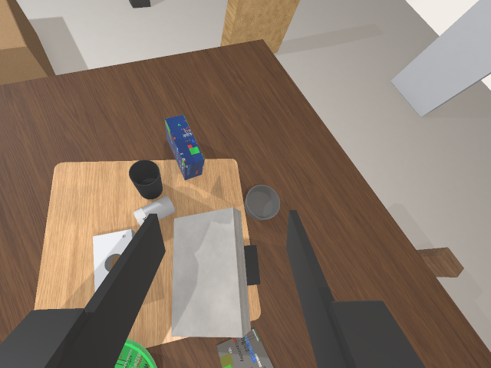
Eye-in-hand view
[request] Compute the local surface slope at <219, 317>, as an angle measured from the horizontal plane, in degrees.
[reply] 36°
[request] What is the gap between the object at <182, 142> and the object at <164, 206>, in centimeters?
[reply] 4.9 centimeters
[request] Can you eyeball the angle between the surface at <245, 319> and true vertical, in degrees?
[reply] 37°
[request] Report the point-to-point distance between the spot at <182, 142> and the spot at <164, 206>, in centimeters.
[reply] 11.7 centimeters
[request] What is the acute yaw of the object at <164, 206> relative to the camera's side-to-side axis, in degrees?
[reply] 34°
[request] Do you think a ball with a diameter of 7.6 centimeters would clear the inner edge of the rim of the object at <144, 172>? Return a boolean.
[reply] False
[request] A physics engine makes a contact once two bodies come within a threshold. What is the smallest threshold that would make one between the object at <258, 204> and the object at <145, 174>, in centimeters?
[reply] 15.7 centimeters
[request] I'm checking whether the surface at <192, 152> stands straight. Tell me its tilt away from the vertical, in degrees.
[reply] 90°
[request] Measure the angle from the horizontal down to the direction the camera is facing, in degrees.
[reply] 64°
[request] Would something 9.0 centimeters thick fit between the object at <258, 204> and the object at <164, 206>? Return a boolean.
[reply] True
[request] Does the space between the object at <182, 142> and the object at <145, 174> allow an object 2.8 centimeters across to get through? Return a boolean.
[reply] True
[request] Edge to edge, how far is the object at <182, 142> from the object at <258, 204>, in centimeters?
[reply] 9.9 centimeters
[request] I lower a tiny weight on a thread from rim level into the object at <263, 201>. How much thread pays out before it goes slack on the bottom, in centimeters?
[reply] 2.5 centimeters
